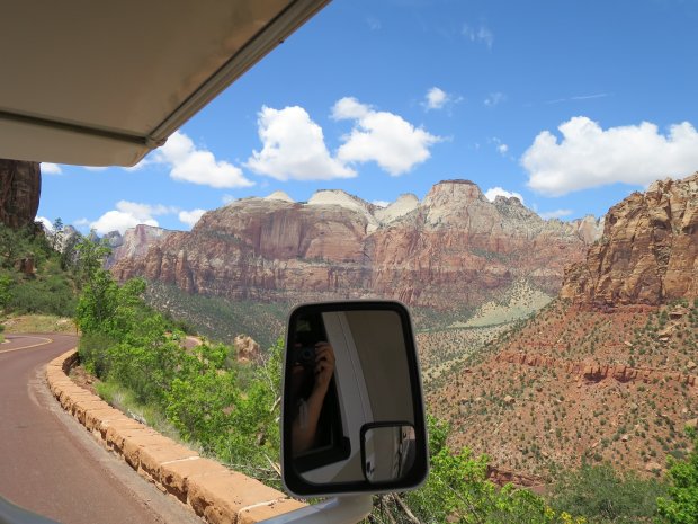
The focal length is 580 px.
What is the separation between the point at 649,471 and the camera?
38375mm

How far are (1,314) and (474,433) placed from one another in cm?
3494

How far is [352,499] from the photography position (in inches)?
63.2

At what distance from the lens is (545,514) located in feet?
24.7

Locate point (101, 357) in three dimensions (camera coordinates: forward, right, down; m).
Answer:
(15.50, -6.56, 2.54)

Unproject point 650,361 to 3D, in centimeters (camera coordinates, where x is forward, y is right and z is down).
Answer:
(4934, 2544, 837)

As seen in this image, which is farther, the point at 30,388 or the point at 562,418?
the point at 562,418

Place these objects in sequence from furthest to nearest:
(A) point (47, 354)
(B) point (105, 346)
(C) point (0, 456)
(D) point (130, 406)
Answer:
(A) point (47, 354) > (B) point (105, 346) > (D) point (130, 406) > (C) point (0, 456)

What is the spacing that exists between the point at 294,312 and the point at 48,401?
9.54m

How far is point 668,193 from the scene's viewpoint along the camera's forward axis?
217 feet

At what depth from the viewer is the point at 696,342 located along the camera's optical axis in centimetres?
4769

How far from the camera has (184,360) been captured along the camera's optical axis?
1484 cm

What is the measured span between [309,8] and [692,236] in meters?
70.2

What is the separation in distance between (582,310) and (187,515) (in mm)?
65873

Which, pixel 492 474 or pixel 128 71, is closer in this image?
pixel 128 71

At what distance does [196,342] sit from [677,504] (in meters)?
27.1

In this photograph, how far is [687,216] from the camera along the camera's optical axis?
61875mm

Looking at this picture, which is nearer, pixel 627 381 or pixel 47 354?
pixel 47 354

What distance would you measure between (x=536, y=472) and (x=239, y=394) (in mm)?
35371

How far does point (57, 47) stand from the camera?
1350 millimetres

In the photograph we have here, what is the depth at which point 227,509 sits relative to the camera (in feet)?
11.9

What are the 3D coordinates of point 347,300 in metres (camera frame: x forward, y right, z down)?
(1.66, 0.00, 0.11)

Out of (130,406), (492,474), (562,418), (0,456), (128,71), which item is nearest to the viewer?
(128,71)
